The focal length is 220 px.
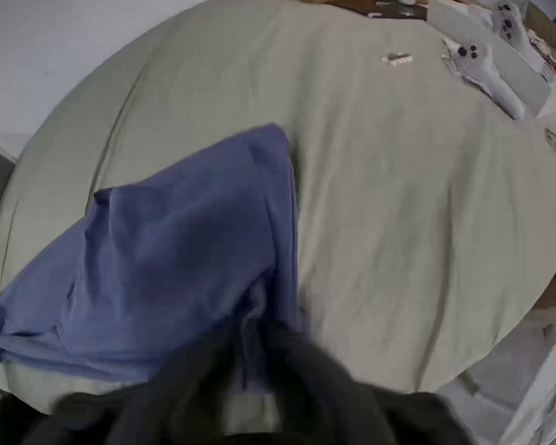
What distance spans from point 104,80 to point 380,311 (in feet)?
2.412

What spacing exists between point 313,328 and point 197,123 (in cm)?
20.7

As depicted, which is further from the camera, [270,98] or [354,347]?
[270,98]

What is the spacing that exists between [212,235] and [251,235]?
0.079ft

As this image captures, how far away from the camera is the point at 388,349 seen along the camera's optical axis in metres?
0.104

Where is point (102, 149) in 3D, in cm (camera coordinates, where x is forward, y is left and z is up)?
(23.7, 24.5, 10.9)

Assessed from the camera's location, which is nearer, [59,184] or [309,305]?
[309,305]

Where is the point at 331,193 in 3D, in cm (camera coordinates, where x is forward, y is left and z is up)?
(14.7, -3.6, 2.0)

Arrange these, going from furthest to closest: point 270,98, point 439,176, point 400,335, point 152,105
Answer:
1. point 152,105
2. point 270,98
3. point 439,176
4. point 400,335

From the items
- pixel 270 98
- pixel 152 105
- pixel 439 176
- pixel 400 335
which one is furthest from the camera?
pixel 152 105

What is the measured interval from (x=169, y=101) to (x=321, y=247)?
0.254m

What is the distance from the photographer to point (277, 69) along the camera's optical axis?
0.694 feet

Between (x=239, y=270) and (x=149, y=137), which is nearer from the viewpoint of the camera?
(x=239, y=270)

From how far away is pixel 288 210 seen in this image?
14.2 centimetres

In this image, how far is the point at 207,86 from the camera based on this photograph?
0.740ft

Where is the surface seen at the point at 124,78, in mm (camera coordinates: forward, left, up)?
(339, 322, 327)

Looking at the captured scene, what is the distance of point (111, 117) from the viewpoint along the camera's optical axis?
270 mm

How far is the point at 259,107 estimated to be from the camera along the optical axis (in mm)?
190

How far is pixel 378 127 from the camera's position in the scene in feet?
0.528

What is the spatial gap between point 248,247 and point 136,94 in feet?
1.112

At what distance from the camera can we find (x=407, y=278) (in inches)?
4.58

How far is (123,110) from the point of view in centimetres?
26.6

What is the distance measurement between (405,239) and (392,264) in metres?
0.019
